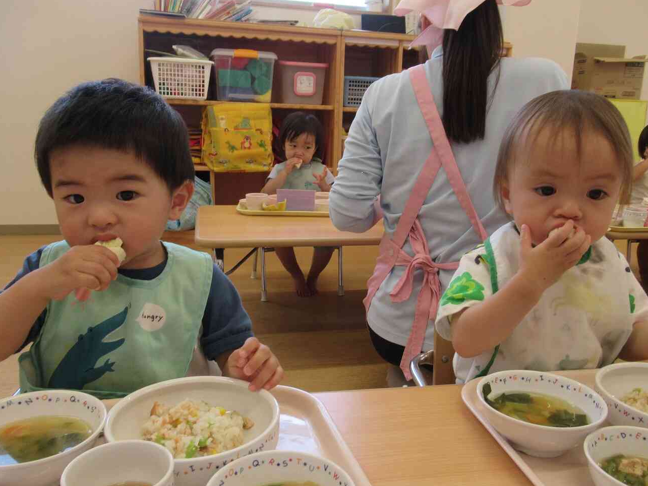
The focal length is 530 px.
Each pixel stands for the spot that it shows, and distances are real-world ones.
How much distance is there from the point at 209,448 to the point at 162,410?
4.5 inches

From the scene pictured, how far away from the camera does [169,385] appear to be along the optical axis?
29.7 inches

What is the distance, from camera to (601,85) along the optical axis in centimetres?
540

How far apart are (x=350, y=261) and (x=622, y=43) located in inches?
166

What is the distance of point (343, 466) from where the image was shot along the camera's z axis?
641mm

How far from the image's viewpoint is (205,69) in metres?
4.02

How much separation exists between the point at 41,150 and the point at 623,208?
2701 millimetres

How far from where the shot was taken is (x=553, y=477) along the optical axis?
0.64m

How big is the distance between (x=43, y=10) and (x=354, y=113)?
8.95ft

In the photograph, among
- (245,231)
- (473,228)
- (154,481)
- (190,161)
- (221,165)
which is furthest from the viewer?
(221,165)

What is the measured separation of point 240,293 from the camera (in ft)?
11.5

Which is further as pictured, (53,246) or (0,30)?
(0,30)

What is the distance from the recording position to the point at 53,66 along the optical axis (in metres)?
4.56

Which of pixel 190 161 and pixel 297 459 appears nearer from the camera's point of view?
pixel 297 459

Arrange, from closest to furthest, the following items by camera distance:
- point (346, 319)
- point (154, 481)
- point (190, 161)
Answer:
point (154, 481), point (190, 161), point (346, 319)

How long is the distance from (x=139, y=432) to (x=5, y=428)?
0.16m

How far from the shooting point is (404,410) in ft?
2.52

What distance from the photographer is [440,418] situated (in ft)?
2.48

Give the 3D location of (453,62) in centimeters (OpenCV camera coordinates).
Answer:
(37, -52, 152)

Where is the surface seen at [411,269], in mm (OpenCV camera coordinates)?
(275, 83, 1639)

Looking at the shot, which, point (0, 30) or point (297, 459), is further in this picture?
point (0, 30)

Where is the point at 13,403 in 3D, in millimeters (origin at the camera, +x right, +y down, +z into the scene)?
(-404, 208, 692)

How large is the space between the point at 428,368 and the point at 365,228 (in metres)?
0.59
